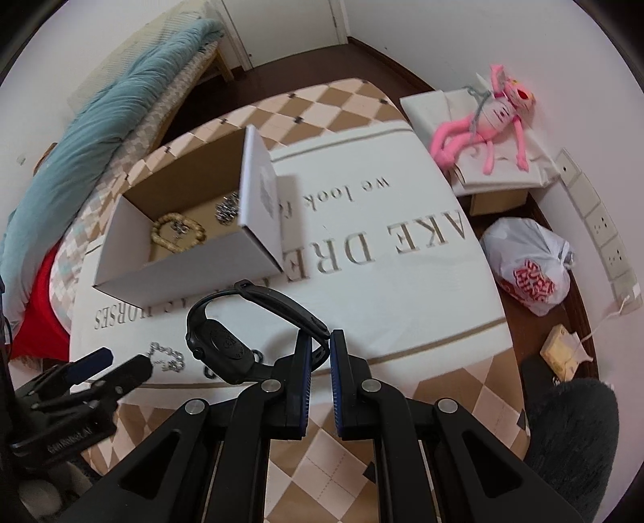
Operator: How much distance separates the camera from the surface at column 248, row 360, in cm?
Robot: approx. 12.2 cm
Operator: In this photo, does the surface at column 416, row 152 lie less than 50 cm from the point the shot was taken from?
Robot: yes
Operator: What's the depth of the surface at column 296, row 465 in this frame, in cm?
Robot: approx. 14.2 cm
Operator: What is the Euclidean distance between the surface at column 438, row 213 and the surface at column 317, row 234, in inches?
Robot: approx. 4.3 in
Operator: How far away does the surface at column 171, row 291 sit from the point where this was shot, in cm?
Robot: approx. 19.7 cm
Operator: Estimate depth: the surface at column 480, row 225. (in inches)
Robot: approx. 24.5 in
